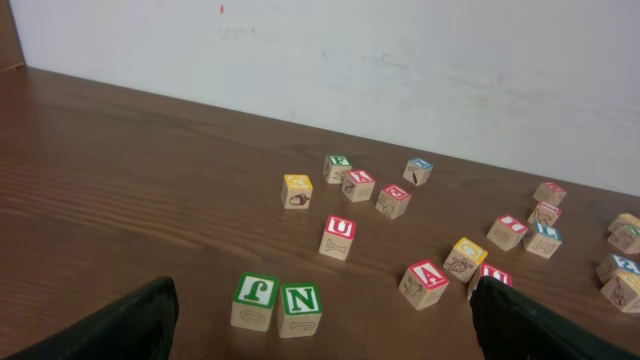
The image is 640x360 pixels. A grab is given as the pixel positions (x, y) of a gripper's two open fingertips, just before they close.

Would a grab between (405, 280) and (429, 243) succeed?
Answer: No

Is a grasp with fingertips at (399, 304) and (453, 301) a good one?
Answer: Yes

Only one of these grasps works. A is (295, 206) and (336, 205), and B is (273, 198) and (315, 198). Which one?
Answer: B

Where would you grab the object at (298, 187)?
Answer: [[273, 197], [315, 198]]

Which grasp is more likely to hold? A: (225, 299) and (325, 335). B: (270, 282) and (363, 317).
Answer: A

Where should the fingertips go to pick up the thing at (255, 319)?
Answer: [[222, 313], [324, 316]]

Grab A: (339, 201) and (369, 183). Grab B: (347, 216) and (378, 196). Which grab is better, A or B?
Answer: A

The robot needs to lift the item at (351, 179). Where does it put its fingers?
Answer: [[332, 192], [379, 191]]

